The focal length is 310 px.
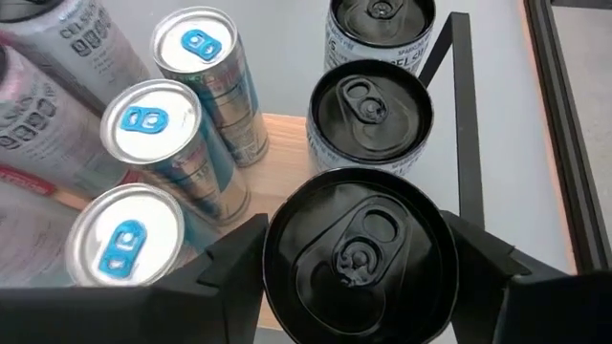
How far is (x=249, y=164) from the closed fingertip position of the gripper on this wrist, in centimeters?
19.6

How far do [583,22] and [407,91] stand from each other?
2.073 metres

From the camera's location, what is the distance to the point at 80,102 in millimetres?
218

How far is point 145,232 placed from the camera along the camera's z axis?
139mm

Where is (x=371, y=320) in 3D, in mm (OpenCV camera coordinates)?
(18, 40, 83)

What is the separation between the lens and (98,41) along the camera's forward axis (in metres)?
0.193

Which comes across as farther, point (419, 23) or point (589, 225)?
point (589, 225)

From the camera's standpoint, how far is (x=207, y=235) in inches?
6.77

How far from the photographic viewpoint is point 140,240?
0.138m

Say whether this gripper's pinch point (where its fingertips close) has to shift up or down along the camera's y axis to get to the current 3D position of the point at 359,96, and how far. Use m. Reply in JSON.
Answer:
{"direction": "up", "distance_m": 0.054}

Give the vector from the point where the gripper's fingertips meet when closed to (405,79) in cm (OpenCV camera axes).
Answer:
(3.5, -6.1, 3.1)

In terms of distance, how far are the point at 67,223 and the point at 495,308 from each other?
229mm

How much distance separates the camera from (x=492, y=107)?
0.369 metres

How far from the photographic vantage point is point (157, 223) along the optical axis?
14.2cm

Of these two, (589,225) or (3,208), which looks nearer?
(3,208)

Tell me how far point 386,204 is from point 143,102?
143 mm

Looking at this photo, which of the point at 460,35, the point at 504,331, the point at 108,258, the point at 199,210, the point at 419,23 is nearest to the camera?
the point at 504,331

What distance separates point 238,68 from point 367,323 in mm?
165

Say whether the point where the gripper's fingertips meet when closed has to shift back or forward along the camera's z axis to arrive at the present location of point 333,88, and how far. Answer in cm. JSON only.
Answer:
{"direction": "forward", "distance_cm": 3.2}

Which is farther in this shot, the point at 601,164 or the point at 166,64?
the point at 601,164

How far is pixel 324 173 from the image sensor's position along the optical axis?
94 millimetres

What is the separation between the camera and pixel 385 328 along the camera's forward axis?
82 mm

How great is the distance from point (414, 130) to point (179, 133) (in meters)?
0.116

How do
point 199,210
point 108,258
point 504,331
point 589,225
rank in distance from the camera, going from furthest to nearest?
point 589,225, point 199,210, point 108,258, point 504,331

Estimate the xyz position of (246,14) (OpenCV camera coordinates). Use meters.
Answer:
(-0.083, -0.218, 0.421)

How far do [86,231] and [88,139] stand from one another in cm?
9.1

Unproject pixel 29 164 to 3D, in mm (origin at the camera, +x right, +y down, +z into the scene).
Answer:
(-161, -5, 177)
